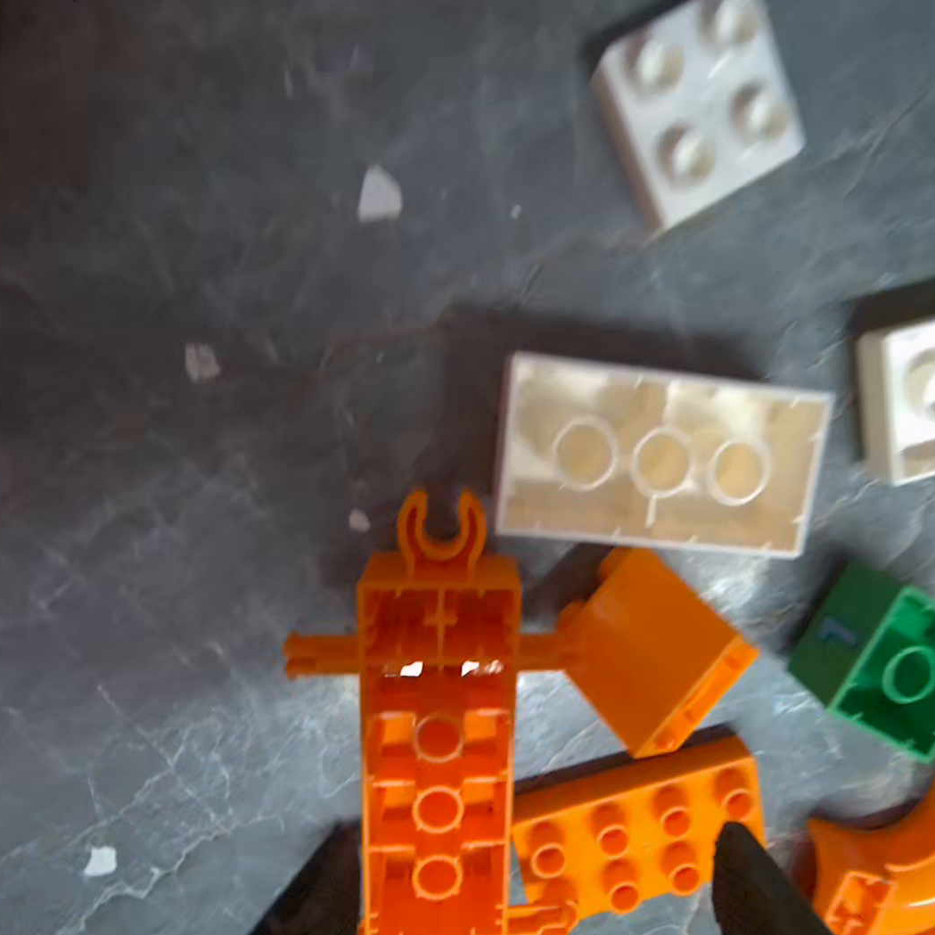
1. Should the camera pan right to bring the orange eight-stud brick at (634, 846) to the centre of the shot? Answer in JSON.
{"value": "yes"}
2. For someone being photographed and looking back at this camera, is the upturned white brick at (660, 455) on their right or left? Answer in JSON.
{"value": "left"}
